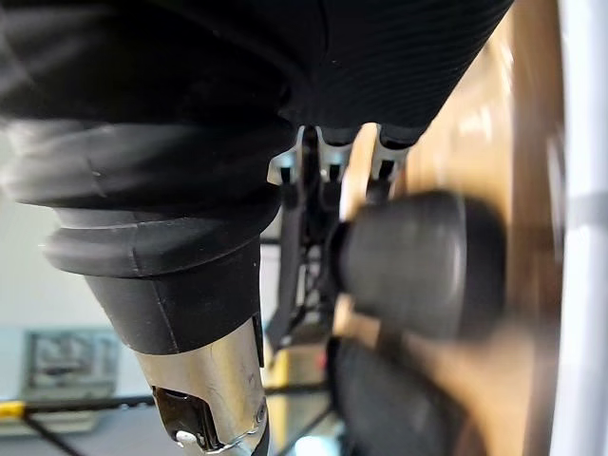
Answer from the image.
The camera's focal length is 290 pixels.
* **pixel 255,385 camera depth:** 9.3 centimeters
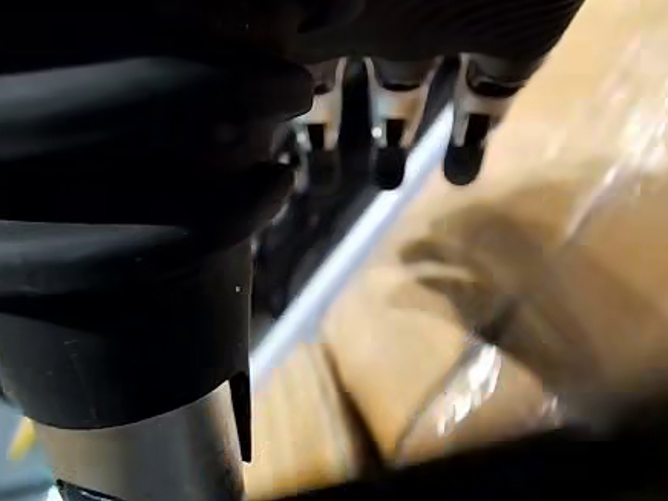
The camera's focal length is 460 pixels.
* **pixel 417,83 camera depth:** 12.1 centimeters
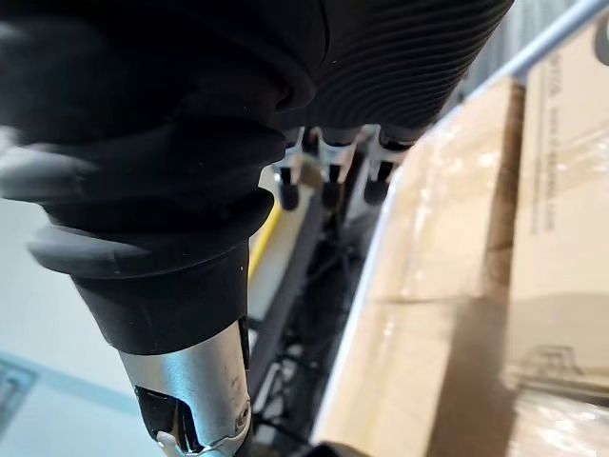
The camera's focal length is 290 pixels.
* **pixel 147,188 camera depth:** 5.1 centimeters
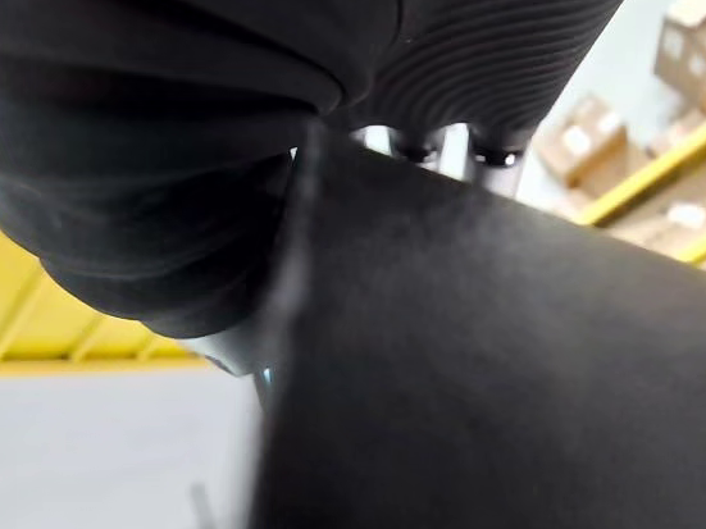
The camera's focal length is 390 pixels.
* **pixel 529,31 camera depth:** 7.6 centimeters
